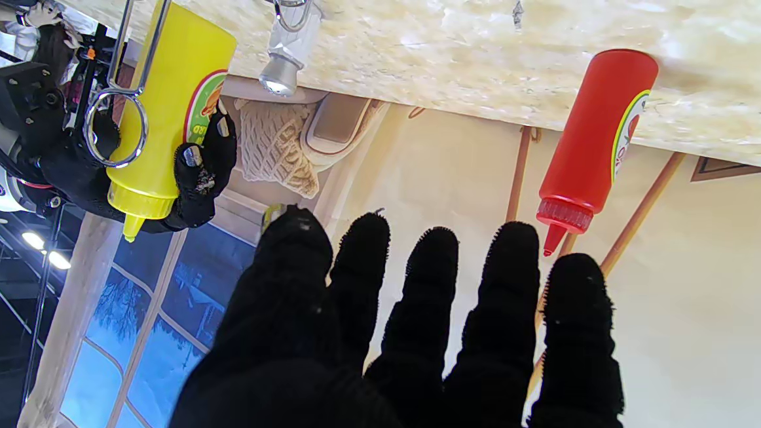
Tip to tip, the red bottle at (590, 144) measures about one hundred fifty-eight millimetres.
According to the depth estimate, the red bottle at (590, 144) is two hundred sixty-three millimetres from the camera.
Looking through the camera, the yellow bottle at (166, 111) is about two hundred eighteen millimetres away.
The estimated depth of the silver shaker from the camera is three hundred thirty-nine millimetres.
